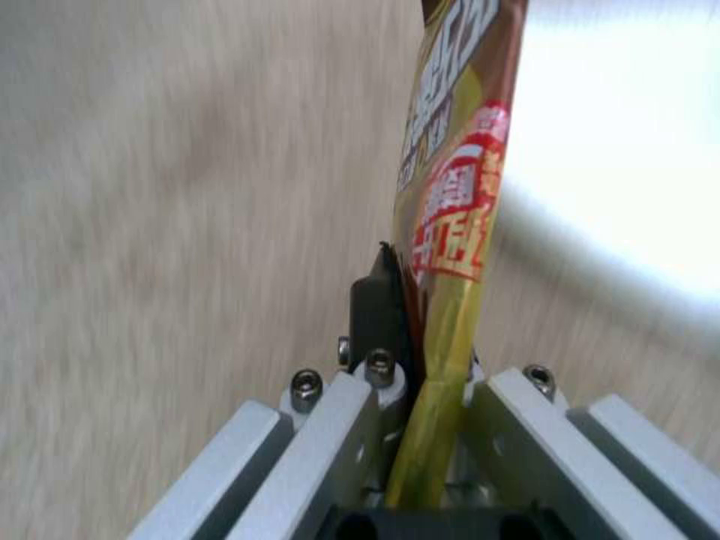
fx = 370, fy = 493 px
**Need depth of the surface at [614, 379] from the camera. No need to be exact.**
Looks like 16 cm.

**How far does the surface at [691, 143] sit from the surface at [28, 28]? No need to be exact.**
About 43 cm apart.

**Which is the more faraway one, the surface at [28, 28] or the surface at [691, 143]?**
That's the surface at [28, 28].

